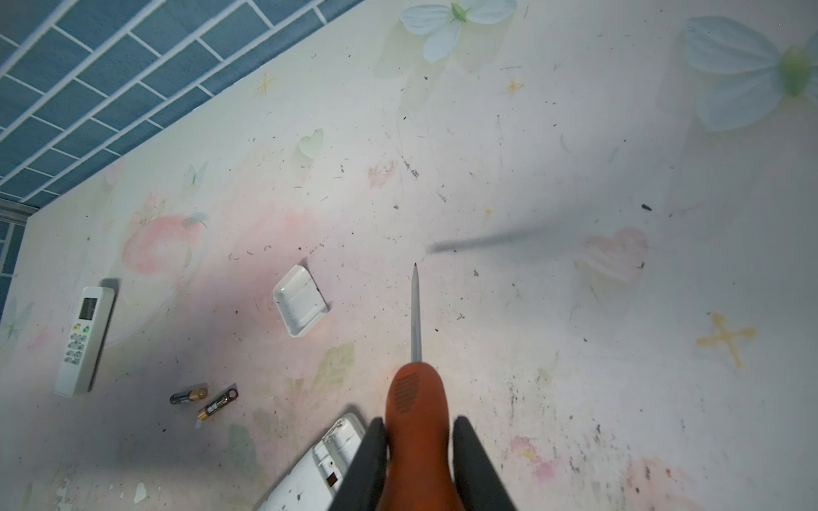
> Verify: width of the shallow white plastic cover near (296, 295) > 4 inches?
No.
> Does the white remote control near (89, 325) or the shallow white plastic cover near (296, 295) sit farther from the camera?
white remote control
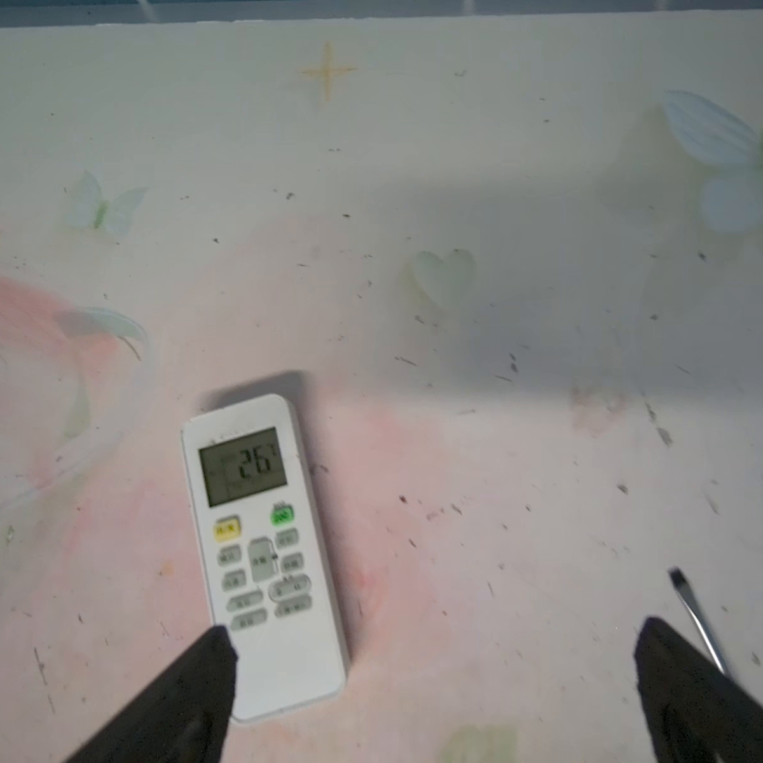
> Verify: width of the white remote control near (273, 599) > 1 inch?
Yes.
